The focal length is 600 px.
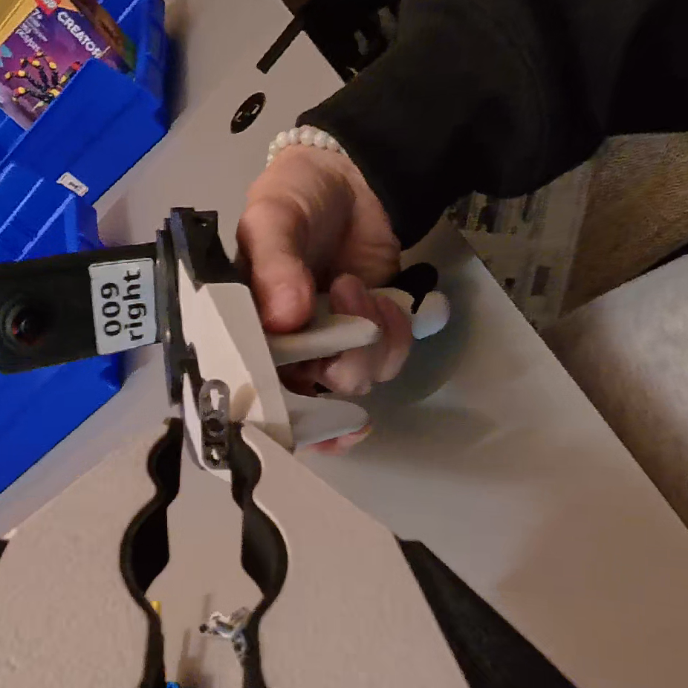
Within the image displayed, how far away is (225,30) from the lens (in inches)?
26.72

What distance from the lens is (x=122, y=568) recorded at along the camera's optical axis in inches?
3.13

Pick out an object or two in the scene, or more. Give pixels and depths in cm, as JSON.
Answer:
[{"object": "Lego box", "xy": [36, 40], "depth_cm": 62.9}]

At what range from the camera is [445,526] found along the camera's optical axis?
25.0cm

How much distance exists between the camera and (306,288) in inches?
7.67

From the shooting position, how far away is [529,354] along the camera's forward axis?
276 mm

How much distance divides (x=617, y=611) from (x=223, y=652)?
17.1 cm

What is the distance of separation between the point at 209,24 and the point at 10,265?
55.8cm

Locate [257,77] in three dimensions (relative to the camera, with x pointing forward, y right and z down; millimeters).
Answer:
(541, -79, -202)

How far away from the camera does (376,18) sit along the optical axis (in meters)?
1.115

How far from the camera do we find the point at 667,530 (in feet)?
0.701

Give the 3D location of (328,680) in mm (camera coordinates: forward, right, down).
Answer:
(67, -2, 41)

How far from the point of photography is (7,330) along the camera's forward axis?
0.236 m
